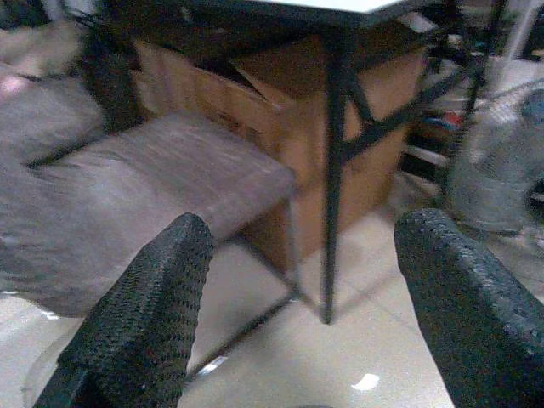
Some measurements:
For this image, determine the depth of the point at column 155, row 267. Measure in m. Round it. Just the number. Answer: 0.07
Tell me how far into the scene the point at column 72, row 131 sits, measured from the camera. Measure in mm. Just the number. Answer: 862
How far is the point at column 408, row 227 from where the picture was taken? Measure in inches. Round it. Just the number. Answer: 4
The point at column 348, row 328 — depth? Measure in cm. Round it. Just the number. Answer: 86
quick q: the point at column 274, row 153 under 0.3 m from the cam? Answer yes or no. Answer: No
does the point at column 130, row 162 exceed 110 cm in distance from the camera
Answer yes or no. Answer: No
